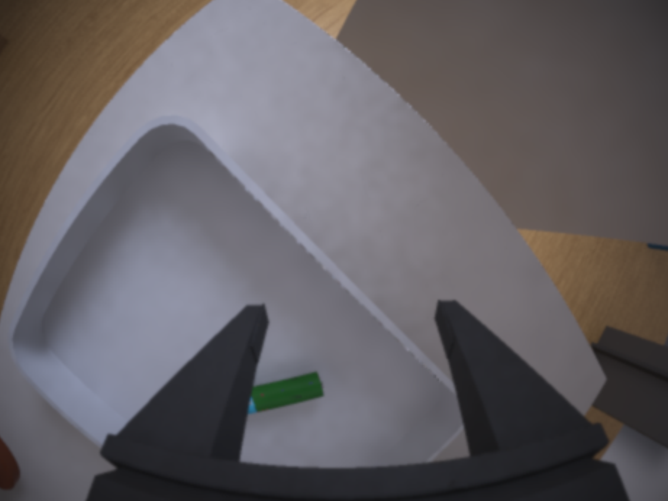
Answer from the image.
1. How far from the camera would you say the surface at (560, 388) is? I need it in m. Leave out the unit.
0.289
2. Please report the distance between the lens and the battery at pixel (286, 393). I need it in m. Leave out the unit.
0.185
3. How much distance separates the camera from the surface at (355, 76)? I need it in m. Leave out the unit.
0.194
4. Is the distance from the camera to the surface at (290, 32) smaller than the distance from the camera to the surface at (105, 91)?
yes
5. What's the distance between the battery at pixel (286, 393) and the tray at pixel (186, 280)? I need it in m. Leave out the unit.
0.095
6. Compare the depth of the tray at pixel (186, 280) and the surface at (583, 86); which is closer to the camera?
tray at pixel (186, 280)
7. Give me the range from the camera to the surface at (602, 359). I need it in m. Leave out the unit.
1.588
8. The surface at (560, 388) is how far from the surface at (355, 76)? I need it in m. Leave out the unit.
0.403
